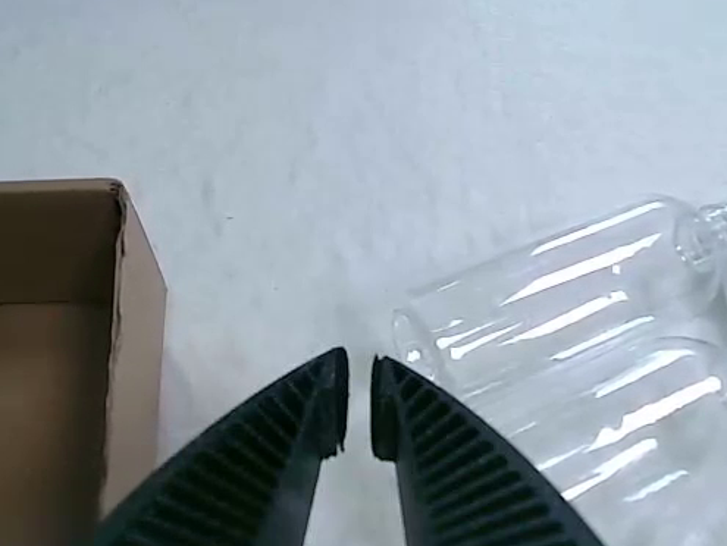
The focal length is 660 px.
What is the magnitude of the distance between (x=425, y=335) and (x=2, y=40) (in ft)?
0.72

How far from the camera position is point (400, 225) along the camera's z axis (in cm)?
23.8

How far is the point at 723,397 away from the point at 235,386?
151 millimetres

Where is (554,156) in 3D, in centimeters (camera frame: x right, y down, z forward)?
(7.4, -4.5, 25.7)

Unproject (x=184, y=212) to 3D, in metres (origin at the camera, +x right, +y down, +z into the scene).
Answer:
(-0.063, -0.021, 0.239)

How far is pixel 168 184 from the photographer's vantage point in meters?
0.25

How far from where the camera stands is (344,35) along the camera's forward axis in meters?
0.29

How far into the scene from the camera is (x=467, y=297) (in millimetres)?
221

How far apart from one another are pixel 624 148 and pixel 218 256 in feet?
0.53

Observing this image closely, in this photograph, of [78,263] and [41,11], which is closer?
[78,263]

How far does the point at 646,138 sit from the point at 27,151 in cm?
23.7

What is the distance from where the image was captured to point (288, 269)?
0.743 feet

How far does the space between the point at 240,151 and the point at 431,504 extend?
18.9 centimetres

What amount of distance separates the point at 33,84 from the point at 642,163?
0.792ft

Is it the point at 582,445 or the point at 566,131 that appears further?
the point at 566,131

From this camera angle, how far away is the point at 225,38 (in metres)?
0.29

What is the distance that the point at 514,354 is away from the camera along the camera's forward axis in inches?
8.24

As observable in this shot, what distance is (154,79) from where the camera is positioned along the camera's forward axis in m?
0.28

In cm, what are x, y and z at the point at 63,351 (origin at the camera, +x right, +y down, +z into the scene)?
(-9.2, 2.4, 20.7)

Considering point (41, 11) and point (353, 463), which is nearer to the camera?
point (353, 463)

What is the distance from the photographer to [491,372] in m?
0.21
